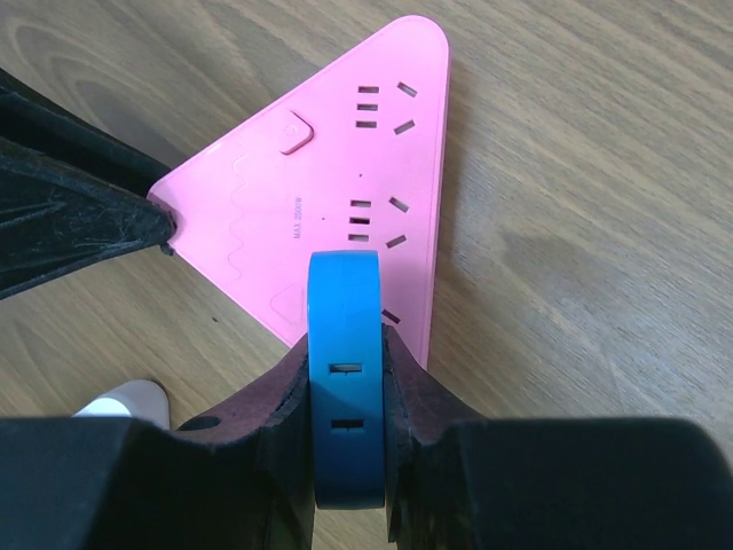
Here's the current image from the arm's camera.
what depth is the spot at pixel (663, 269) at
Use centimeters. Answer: 16.9 cm.
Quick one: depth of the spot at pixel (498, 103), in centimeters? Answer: 18.4 cm.
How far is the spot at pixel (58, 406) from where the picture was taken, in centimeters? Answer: 27.0 cm.
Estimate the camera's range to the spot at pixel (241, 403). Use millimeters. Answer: 84 mm.
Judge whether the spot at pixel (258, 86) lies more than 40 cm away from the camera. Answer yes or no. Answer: No.
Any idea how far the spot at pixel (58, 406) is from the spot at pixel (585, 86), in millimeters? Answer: 325 mm.
